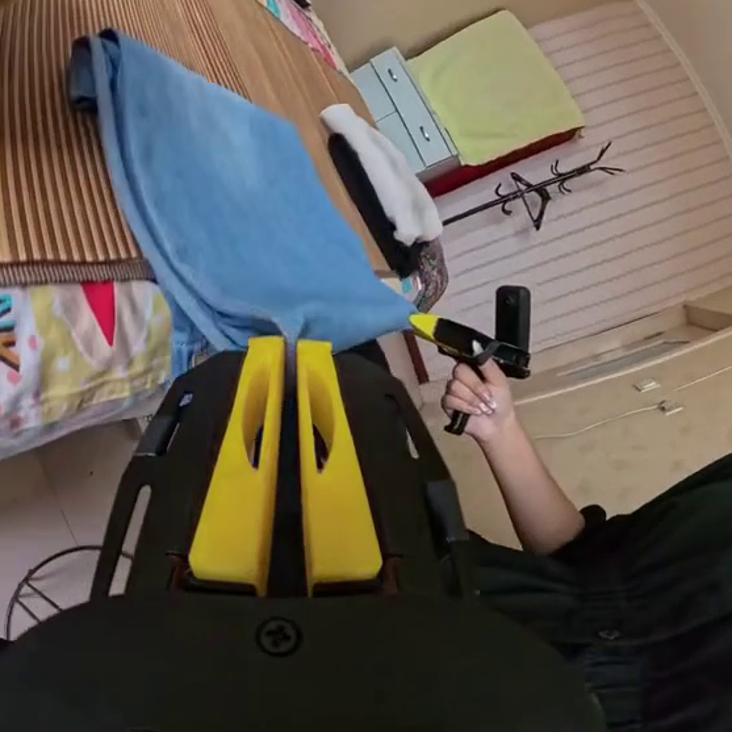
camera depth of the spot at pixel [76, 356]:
9 in.
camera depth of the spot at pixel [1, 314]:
6 in.
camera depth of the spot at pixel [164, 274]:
11 in.
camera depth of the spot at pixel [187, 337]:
12 in.
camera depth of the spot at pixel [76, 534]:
29 in.
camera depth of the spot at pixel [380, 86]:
87 in.
